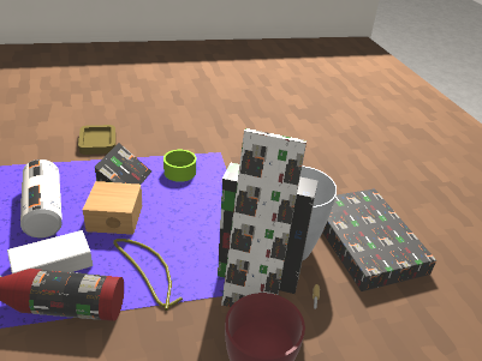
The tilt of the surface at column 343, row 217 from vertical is 90 degrees.
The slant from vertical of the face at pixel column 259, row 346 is 90 degrees.
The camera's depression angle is 36 degrees.
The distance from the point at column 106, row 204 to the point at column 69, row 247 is 86 mm.
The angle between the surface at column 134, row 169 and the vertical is 53 degrees.
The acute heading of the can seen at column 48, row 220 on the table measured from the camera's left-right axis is 72 degrees.
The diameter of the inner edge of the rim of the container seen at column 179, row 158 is 50 mm.
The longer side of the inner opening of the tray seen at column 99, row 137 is 64 mm.
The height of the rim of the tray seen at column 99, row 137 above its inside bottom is 8 mm.
